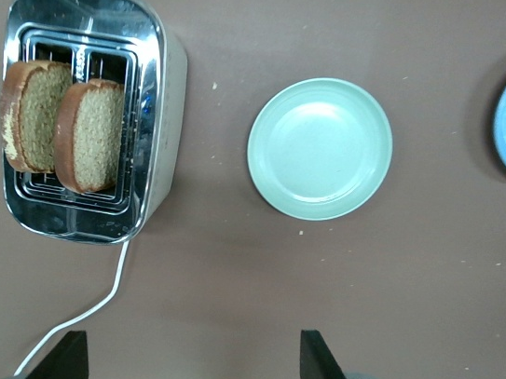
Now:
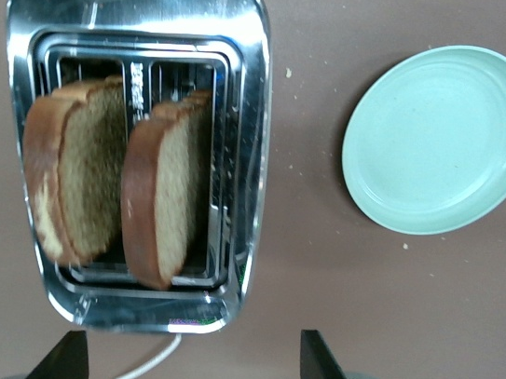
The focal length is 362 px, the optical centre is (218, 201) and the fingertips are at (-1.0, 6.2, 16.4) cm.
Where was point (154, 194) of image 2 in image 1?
[74, 122]
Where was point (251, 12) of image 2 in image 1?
[150, 29]
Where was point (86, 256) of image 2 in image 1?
[32, 166]
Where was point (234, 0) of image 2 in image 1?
[140, 21]
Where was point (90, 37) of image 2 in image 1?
[55, 33]
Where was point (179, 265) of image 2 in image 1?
[95, 186]
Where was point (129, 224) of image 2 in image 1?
[58, 138]
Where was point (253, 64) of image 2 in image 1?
[150, 60]
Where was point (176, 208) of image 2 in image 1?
[95, 143]
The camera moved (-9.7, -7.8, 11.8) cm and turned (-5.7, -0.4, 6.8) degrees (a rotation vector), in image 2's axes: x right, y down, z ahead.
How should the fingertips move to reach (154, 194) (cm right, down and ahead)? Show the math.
Match in image 1: (74, 122)
Lens distortion: small
Without the rotation = (74, 122) rotated by (5.7, 0.4, -6.8) degrees = (63, 102)
Shift in y = 102 - 194 = -92 px
Pixels from centre = 102 - 201 = -99 px
Depth = (focal length * move down - pixels from centre * move ahead) / shift = (362 * (-7.8) - (-99) * 11.8) / (-92) = (-2823.6 - (-1168.2)) / (-92) = -1655.4 / (-92) = 18.0 cm
Right of the camera = (x - centre x) * depth / focal length = (154 - 218) * 18.0 / 362 = -3.2 cm
Down from the camera = (y - centre y) * depth / focal length = (194 - 201) * 18.0 / 362 = -0.3 cm
Offset = (right, down, depth) - fingertips = (-3.2, -0.3, 18.0) - (-1.0, 6.2, 16.4) = (-2.2, -6.5, 1.6) cm
Between the fingers? no
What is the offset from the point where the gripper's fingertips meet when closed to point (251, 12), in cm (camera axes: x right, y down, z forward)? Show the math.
Match in image 1: (150, 29)
Lens distortion: small
Without the rotation = (150, 29) rotated by (5.7, 0.4, -6.8) degrees = (126, -7)
Shift in x = 126 - 251 = -125 px
Pixels from centre = 126 - 218 = -92 px
Depth = (focal length * move right - pixels from centre * move ahead) / shift = (362 * (-9.7) - (-92) * 11.8) / (-125) = (-3511.4 - (-1085.6)) / (-125) = -2425.8 / (-125) = 19.4 cm
Right of the camera = (x - centre x) * depth / focal length = (251 - 218) * 19.4 / 362 = 1.8 cm
Down from the camera = (y - centre y) * depth / focal length = (12 - 201) * 19.4 / 362 = -10.1 cm
Offset = (right, down, depth) - fingertips = (1.8, -10.1, 19.4) - (-1.0, 6.2, 16.4) = (2.8, -16.3, 3.0) cm
Between the fingers? no
